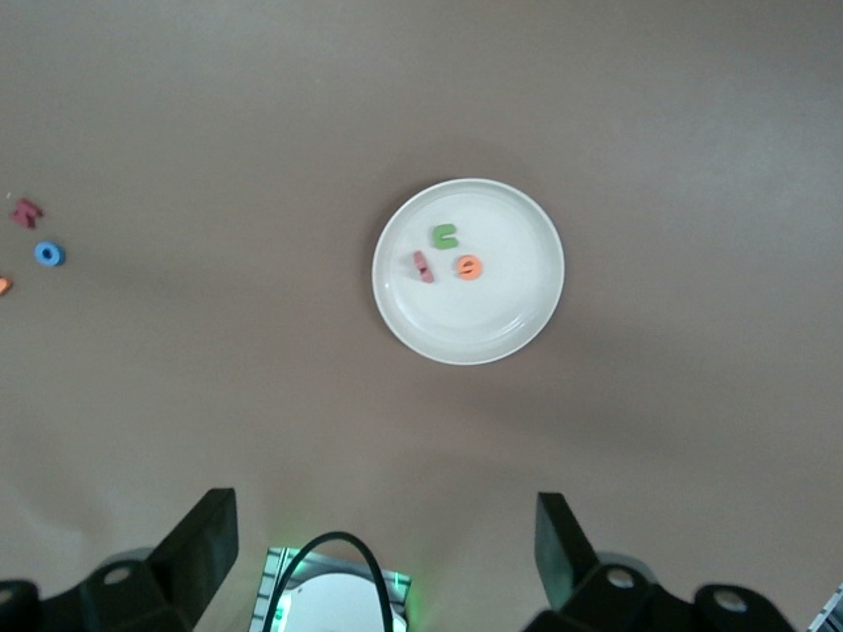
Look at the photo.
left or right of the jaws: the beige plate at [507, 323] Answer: right
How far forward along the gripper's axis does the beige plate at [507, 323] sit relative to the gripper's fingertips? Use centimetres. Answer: 40.3
